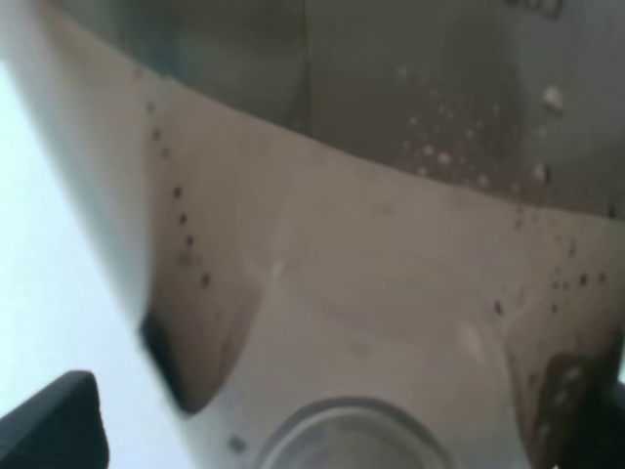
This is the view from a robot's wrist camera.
checking depth order, the spot at x=49, y=234 or the spot at x=77, y=349 nearer the camera?
the spot at x=77, y=349

distance camera the spot at x=168, y=435
A rough figure will do.
19 centimetres

How far off is the spot at x=133, y=350 from whoever took this picture? A rough figure will do.
20 centimetres

